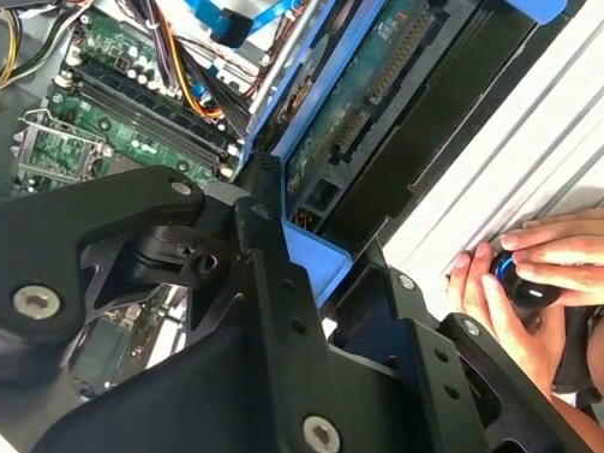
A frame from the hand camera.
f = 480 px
shallower of the spot at column 443, row 329 and the spot at column 386, row 406: the spot at column 386, row 406
the spot at column 57, row 81 camera depth: 367 millimetres
depth reading for the spot at column 17, row 47: 351 millimetres
